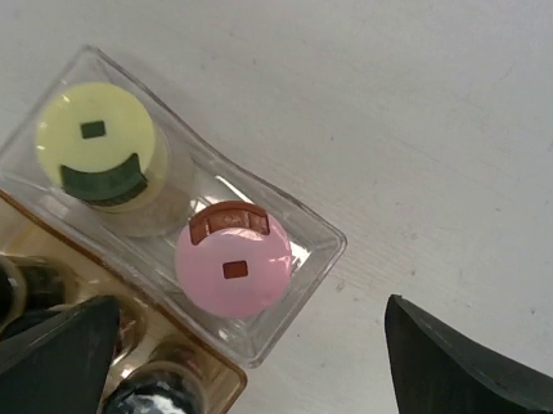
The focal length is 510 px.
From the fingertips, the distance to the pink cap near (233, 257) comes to 4.8 centimetres.
